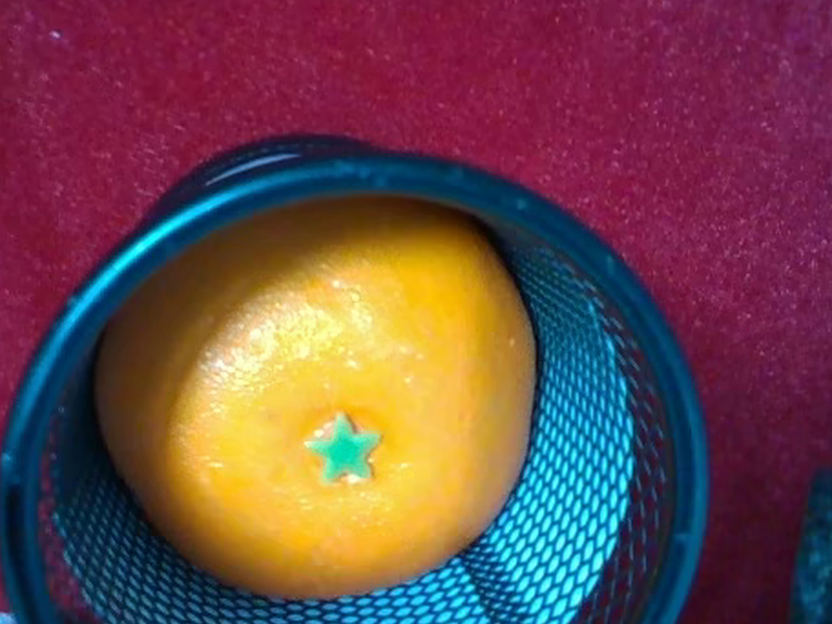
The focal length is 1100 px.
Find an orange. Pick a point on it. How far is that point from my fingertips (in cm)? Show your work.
Where the fingertips would meet: at (381, 562), depth ≈ 12.0 cm
Orange: at (314, 384), depth ≈ 16.3 cm
Forward = object depth - fingertip depth = 16.3 - 12.0 = 4.3 cm
Right of the fingertips ≈ -0.8 cm
Down from the fingertips ≈ -1.5 cm
Distance = √(forward² + right² + down²) = √(4.3² + (-0.8)² + (-1.5)²) = 4.6 cm
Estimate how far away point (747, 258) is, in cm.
24.3
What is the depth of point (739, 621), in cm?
25.8
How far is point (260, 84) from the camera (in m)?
0.222
